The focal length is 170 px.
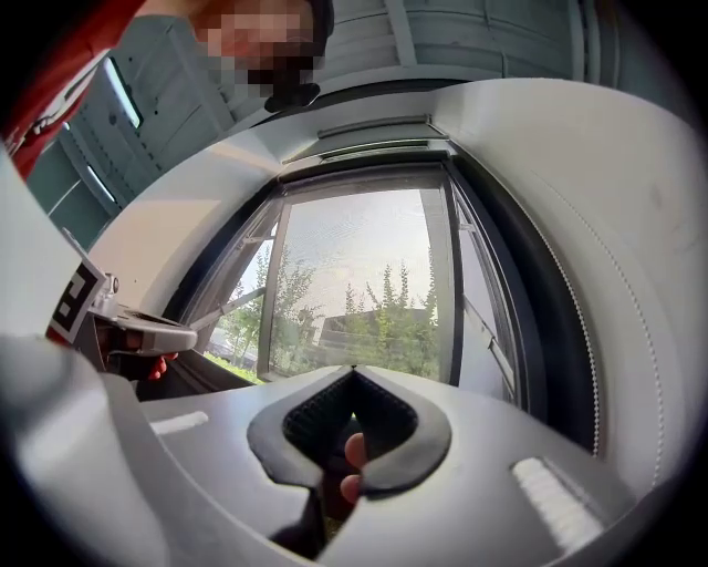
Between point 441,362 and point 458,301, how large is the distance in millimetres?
186

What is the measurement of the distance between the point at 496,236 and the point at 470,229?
0.514 ft

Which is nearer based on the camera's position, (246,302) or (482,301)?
(482,301)

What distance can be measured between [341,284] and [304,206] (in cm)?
39.3

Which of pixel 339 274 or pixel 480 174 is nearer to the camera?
pixel 480 174

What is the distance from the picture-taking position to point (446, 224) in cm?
49.0

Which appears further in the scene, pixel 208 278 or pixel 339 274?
pixel 339 274

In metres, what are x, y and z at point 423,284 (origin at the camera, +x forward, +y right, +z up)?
(0.505, 0.221, 0.000)

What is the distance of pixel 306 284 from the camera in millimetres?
611

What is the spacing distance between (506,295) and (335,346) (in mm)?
488

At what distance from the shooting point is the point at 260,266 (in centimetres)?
61.3

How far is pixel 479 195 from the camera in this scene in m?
0.306

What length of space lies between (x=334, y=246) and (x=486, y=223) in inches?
18.64

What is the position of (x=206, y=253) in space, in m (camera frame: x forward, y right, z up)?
(0.392, -0.425, 0.090)

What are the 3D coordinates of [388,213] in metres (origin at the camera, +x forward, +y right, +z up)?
(0.575, 0.131, 0.257)

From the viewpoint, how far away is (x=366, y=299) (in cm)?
54.5

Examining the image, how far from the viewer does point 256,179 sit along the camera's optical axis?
0.543 metres

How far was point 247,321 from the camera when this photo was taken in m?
0.555

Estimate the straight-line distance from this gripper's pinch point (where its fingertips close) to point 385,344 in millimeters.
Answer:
434

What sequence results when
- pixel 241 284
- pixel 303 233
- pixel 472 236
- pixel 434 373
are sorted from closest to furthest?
pixel 472 236
pixel 434 373
pixel 241 284
pixel 303 233

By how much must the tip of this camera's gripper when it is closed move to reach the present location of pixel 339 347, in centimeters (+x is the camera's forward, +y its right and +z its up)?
(43.5, -3.9, -15.9)

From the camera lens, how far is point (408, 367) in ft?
1.540

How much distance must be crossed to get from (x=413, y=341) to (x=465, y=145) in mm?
662

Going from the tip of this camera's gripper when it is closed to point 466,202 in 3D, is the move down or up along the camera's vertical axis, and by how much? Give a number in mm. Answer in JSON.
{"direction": "up", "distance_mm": 242}

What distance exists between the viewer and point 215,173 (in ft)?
1.230

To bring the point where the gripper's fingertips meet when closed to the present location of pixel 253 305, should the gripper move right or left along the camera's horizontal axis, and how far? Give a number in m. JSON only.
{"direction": "left", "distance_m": 0.368}

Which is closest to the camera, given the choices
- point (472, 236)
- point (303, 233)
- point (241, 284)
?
point (472, 236)
